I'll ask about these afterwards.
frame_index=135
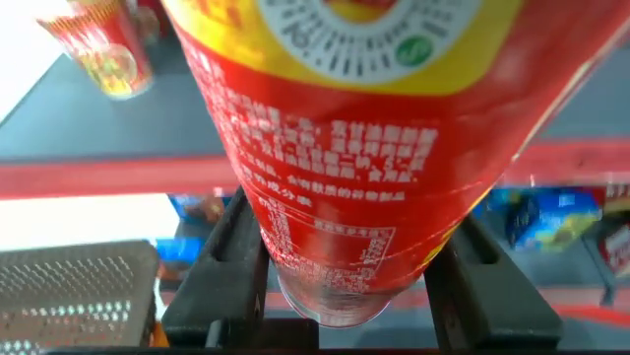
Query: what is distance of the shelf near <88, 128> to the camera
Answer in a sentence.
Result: Relative to the camera, the shelf near <88, 128> sits at a depth of 328 millimeters.
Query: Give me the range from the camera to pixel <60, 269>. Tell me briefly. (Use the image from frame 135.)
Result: The distance between the lens and pixel <60, 269> is 302 millimeters.
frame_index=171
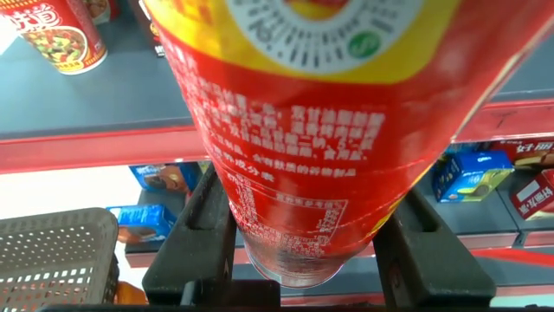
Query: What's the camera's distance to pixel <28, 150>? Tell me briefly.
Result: The depth of pixel <28, 150> is 284 millimeters.
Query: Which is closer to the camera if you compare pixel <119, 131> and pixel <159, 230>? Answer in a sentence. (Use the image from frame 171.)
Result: Out of pixel <119, 131> and pixel <159, 230>, closest to the camera is pixel <119, 131>.
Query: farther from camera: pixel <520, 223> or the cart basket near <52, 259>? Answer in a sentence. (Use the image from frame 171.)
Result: Depth comparison of pixel <520, 223> and the cart basket near <52, 259>: the farther is pixel <520, 223>.
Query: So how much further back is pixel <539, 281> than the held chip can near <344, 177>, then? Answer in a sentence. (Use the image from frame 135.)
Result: Subtracting the depth of the held chip can near <344, 177> from that of pixel <539, 281> gives 557 millimeters.
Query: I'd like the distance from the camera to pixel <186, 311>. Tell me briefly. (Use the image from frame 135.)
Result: Measured from the camera, pixel <186, 311> is 63 millimeters away.
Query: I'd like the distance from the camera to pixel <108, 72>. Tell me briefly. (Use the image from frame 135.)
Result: The camera sees pixel <108, 72> at a depth of 327 millimeters.
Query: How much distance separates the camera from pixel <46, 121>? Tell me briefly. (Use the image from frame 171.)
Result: Pixel <46, 121> has a depth from the camera of 285 millimeters.
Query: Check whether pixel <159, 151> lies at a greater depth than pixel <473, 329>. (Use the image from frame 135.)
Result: yep
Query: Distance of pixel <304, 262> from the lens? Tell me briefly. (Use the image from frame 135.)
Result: The camera is separated from pixel <304, 262> by 72 millimeters.
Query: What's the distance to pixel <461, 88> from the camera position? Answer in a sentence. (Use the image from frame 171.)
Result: The estimated depth of pixel <461, 88> from the camera is 37 millimeters.
